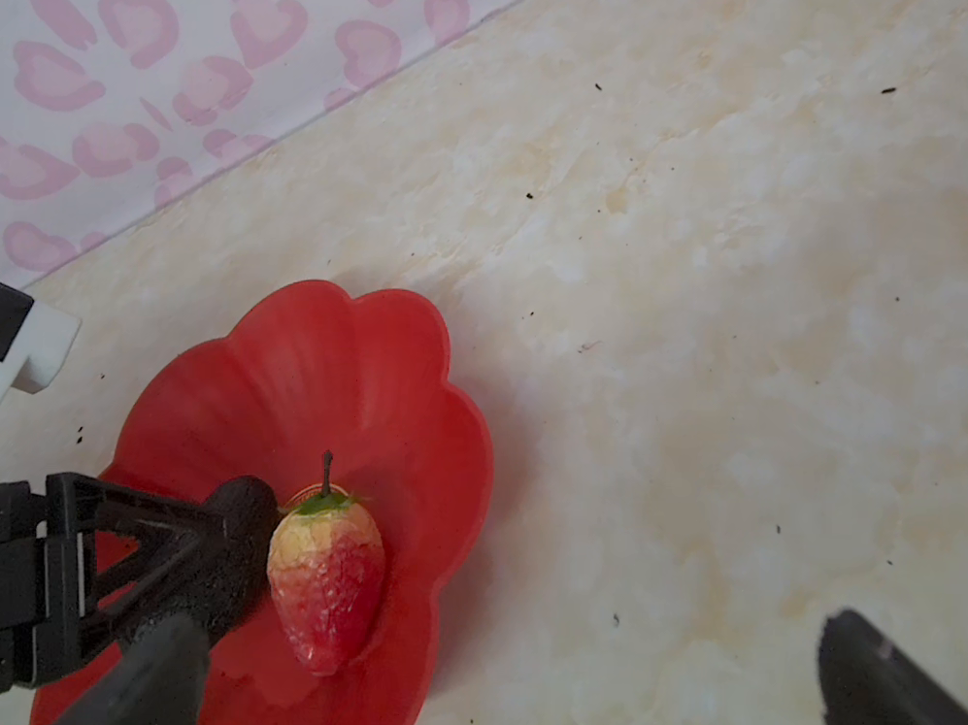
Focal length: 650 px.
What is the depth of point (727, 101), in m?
0.399
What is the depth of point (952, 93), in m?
0.340
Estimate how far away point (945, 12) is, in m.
0.369
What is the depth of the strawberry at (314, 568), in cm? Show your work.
Physical span ≈ 5.0 cm
Opposite edges: (269, 583), (381, 546)
Span in pixels = √((381 − 269)² + (583 − 546)²) = 118 px
Depth = focal length × physical span / span in pixels = 650 × 5.0 / 118 = 27.5 cm
